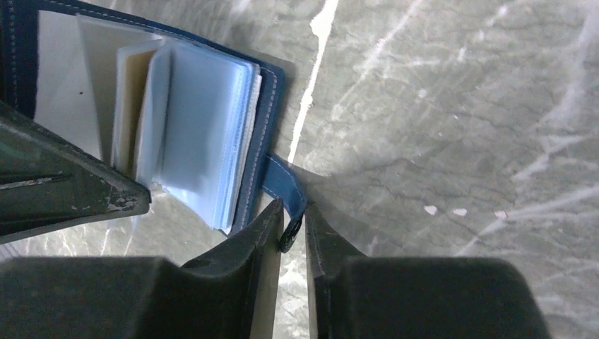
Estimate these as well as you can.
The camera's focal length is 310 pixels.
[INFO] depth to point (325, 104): 140 millimeters
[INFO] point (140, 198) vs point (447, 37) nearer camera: point (447, 37)
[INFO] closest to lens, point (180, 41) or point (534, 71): point (534, 71)
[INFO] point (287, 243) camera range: 149 millimeters
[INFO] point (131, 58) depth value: 141 millimeters
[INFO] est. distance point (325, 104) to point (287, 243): 68 millimeters
